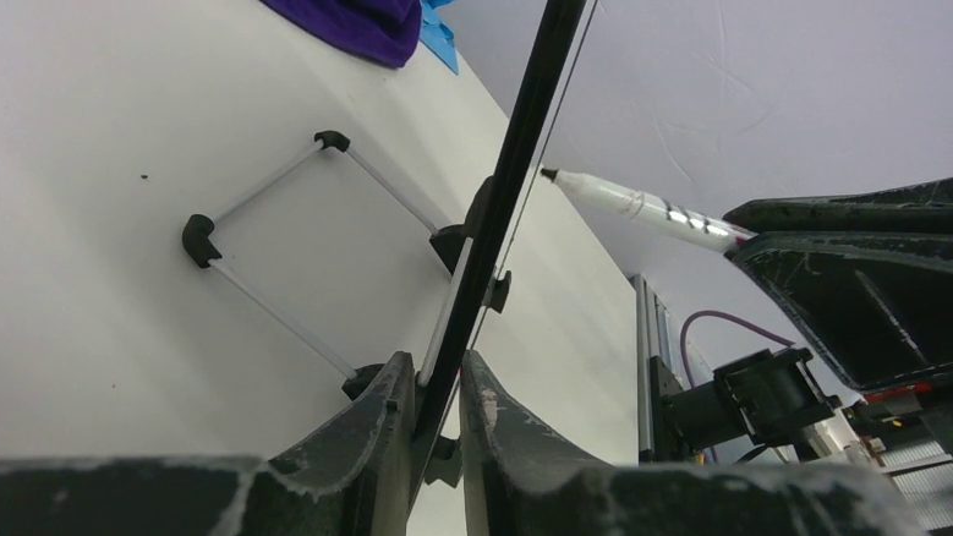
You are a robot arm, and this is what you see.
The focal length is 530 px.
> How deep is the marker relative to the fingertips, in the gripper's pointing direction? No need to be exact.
4 cm
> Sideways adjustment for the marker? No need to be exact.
Right: 9 cm
